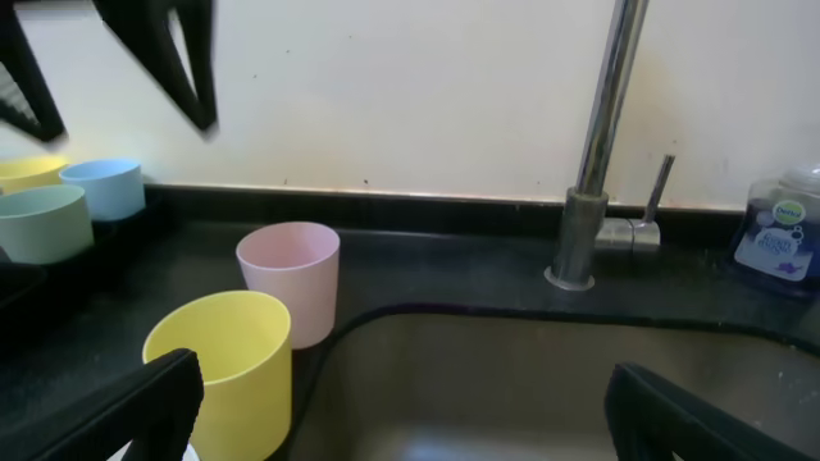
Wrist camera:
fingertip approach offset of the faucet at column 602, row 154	277 mm
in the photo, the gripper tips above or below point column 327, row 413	Above
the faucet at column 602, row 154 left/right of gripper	Right
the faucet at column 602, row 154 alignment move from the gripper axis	161 mm right; 35 mm down
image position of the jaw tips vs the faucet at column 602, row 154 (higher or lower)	Lower
